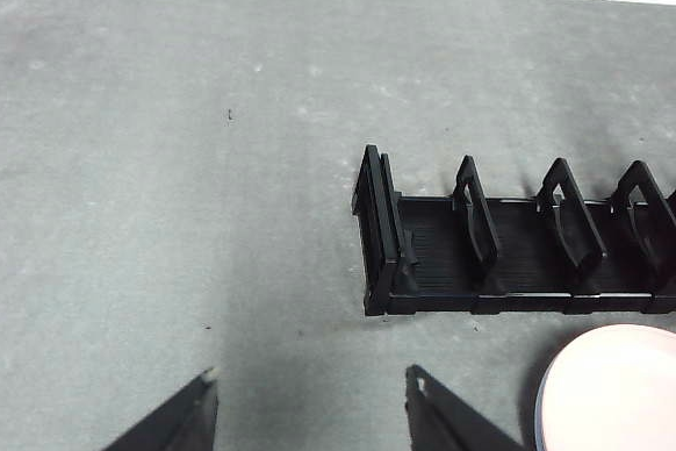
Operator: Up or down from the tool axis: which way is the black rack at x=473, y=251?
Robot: Down
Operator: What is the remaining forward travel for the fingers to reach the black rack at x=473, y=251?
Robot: 30.8 centimeters
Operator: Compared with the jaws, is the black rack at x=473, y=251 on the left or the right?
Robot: Right
